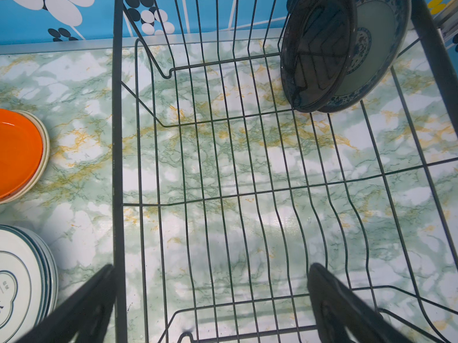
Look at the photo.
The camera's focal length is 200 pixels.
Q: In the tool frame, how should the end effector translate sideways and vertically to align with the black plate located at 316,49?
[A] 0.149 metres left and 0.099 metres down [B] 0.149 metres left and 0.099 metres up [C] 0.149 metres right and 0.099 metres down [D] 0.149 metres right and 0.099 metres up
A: [D] 0.149 metres right and 0.099 metres up
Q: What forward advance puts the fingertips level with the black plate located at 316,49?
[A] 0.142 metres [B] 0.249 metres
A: [B] 0.249 metres
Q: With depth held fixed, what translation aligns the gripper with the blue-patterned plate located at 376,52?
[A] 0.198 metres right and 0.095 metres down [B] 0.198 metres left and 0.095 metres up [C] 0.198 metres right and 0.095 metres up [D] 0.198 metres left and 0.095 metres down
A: [C] 0.198 metres right and 0.095 metres up
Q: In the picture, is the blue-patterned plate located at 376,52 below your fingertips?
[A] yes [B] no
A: [B] no
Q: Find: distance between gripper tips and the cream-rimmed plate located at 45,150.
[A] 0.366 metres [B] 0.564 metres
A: [A] 0.366 metres
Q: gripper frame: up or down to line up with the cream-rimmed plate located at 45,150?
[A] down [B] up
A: [A] down
